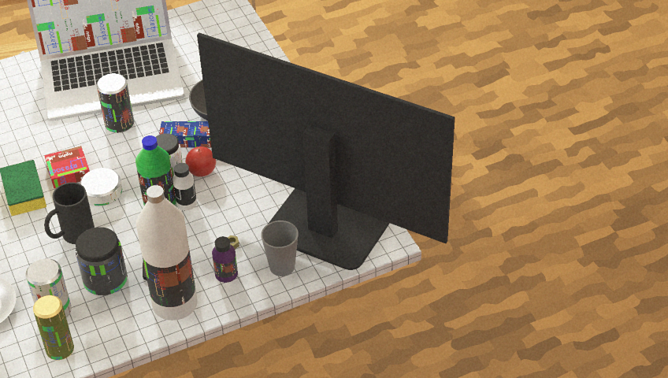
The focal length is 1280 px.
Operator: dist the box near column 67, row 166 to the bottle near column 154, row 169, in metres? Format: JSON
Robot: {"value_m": 0.25}
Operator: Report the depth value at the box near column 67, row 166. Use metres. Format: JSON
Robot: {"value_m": 2.72}
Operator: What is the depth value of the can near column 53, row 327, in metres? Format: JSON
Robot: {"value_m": 2.33}
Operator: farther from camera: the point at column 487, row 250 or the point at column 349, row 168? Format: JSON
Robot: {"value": "point at column 487, row 250"}
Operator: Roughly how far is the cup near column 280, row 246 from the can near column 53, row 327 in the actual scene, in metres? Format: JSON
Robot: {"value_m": 0.45}
